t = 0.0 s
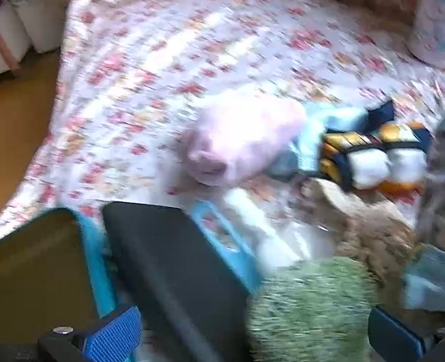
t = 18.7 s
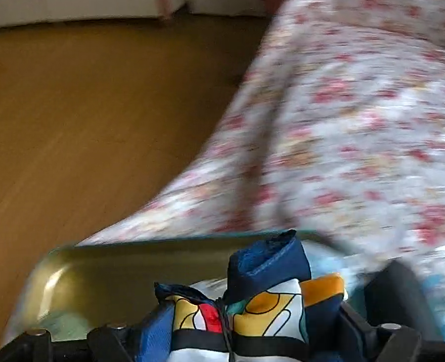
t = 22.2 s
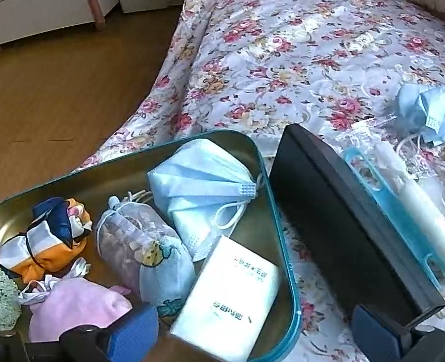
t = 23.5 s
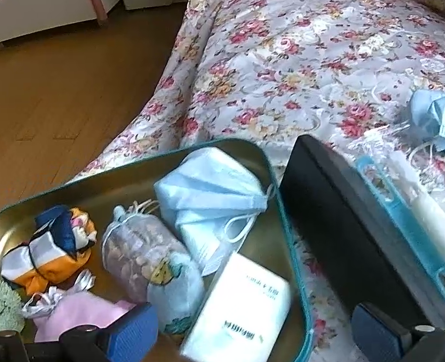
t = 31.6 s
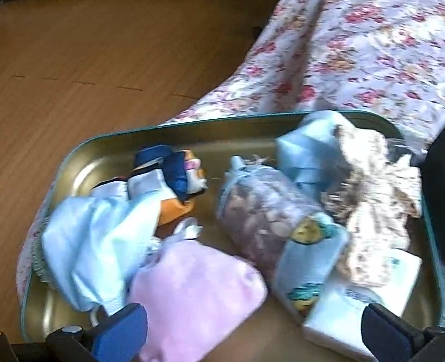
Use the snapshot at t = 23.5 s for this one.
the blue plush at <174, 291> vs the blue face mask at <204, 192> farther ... The blue face mask
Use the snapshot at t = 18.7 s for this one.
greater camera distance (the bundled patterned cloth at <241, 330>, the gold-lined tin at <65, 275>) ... The gold-lined tin
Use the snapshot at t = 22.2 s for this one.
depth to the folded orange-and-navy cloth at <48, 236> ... 277 millimetres
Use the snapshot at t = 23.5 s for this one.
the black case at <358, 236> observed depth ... 209 millimetres
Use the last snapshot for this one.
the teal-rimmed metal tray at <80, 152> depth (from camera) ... 327 millimetres
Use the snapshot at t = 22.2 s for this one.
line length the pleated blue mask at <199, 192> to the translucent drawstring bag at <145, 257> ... 65 millimetres
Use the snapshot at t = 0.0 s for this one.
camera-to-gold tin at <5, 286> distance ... 267 millimetres
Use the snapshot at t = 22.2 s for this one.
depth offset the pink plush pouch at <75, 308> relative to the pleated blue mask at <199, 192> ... -46 millimetres
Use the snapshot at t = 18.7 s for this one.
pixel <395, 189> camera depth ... 346 millimetres
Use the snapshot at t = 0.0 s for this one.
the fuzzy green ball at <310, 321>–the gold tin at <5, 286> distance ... 257 millimetres
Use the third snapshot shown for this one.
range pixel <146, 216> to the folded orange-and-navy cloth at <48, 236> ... 91 millimetres
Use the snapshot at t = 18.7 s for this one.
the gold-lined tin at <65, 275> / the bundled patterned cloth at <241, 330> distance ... 276 millimetres
